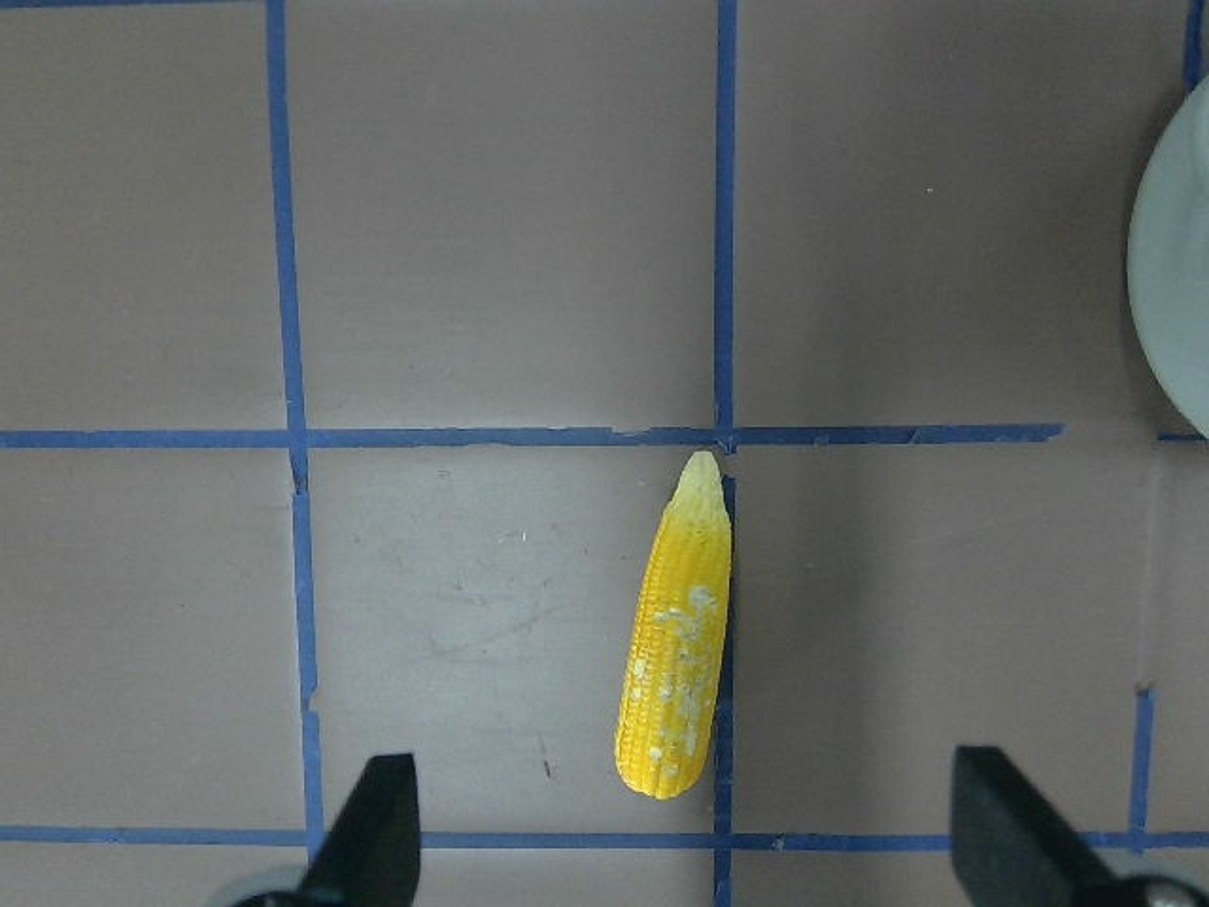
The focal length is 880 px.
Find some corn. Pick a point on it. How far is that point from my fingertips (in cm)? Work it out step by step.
Where the fingertips would meet: at (677, 771), depth ~ 16.0 cm
Corn: at (673, 669), depth ~ 45.5 cm
Forward = object depth - fingertip depth = 45.5 - 16.0 = 29.5 cm
Right of the fingertips ~ 2.1 cm
Down from the fingertips ~ 5.3 cm
Straight-line distance = sqrt(forward**2 + right**2 + down**2) = sqrt(29.5**2 + 2.1**2 + 5.3**2) = 30.0 cm
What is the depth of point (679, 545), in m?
0.457
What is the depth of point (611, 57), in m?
0.463
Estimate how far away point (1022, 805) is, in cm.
12.3
